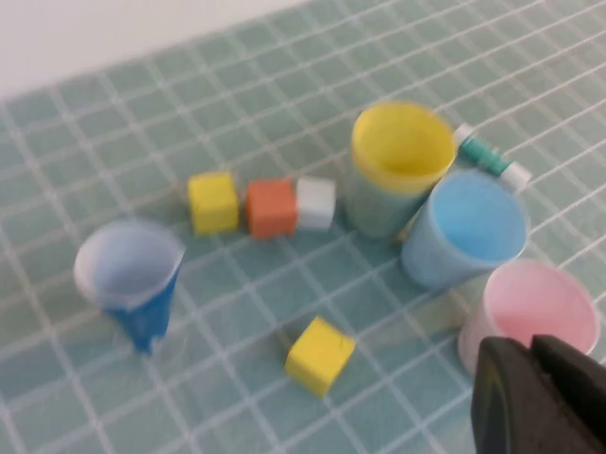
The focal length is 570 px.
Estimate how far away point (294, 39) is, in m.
0.64
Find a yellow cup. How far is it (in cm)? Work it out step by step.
Position in the image: (402, 144)
Opposite edges: (348, 214), (428, 110)
Size in the image = sqrt((428 - 348)^2 + (214 - 110)^2) = 131 px
True size: about 10.7 cm
Depth = focal length * true size / size in the image = 570 * 10.7 / 131 = 46.6 cm
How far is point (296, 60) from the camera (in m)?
0.62
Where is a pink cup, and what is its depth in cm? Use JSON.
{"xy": [531, 298], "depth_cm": 42.8}
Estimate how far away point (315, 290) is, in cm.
47.1
